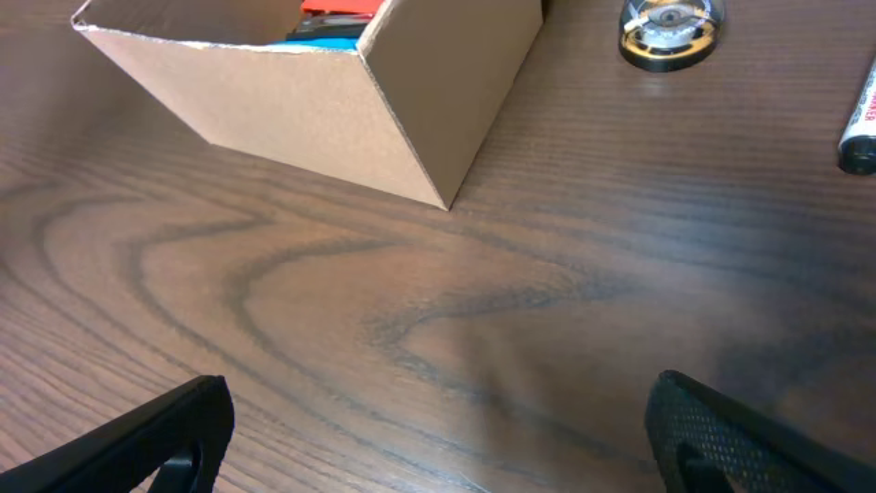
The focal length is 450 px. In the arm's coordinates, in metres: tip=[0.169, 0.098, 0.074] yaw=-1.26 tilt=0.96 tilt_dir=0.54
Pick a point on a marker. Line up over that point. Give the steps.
Marker: at (858, 137)
Going straight down, the gripper lands at: (505, 441)
Gap right in the picture ≈ 0.142 m
Gap up in the picture ≈ 0.101 m
Picture right, in the arm's axes = (cos(yaw), sin(yaw)) = (cos(-1.26), sin(-1.26)) = (0.306, -0.952)
Picture up, in the arm's axes = (-sin(yaw), cos(yaw)) = (0.952, 0.306)
Move = gap right * picture right + gap up * picture up = 0.142 * (0.306, -0.952) + 0.101 * (0.952, 0.306) = (0.140, -0.104) m
Goal = tip + move = (0.169, 0.098) + (0.140, -0.104) = (0.309, -0.006) m
Distance to move = sqrt(0.140^2 + (-0.104)^2) = 0.174 m
Lined up before moving (within 0.02 m)? 0.174 >= 0.02, so no
